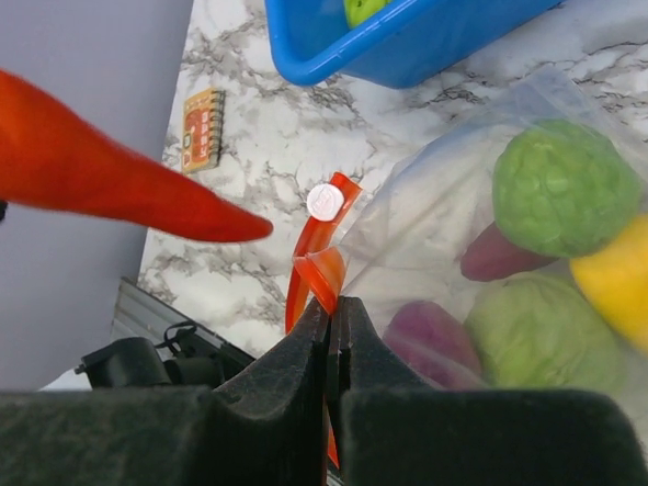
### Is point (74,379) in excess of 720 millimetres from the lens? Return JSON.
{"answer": false}

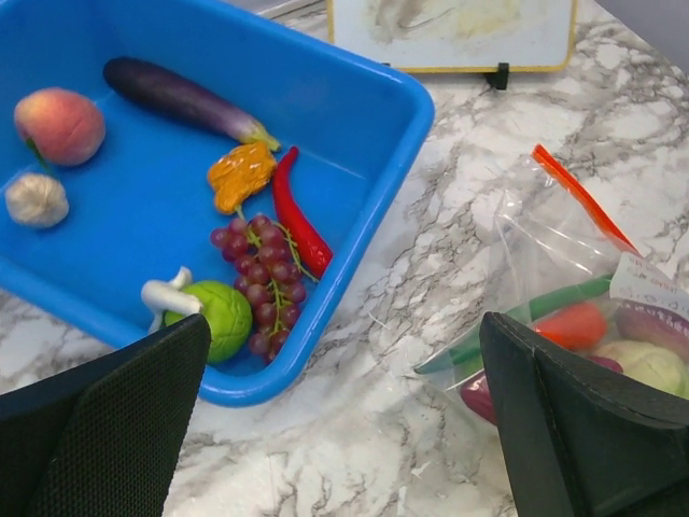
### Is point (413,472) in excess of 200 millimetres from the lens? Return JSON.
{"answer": true}

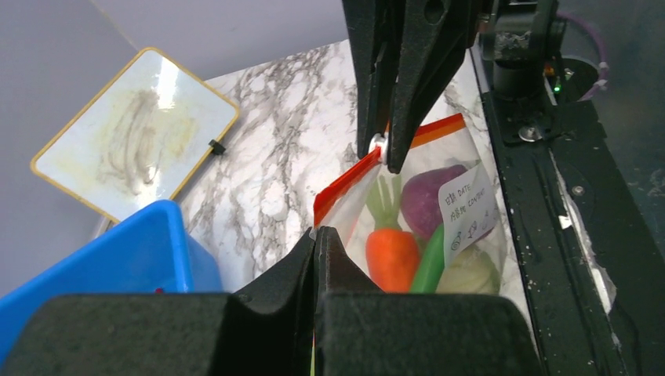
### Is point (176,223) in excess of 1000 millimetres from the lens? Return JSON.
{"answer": false}

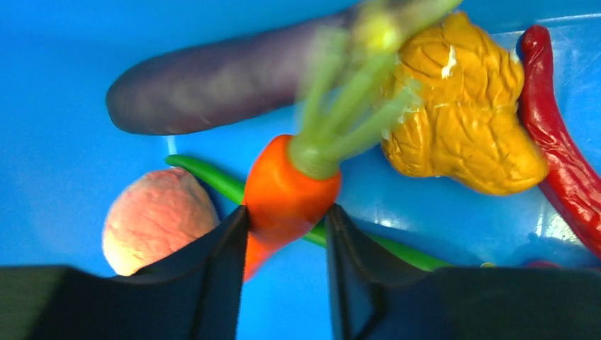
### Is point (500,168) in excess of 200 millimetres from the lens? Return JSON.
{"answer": false}

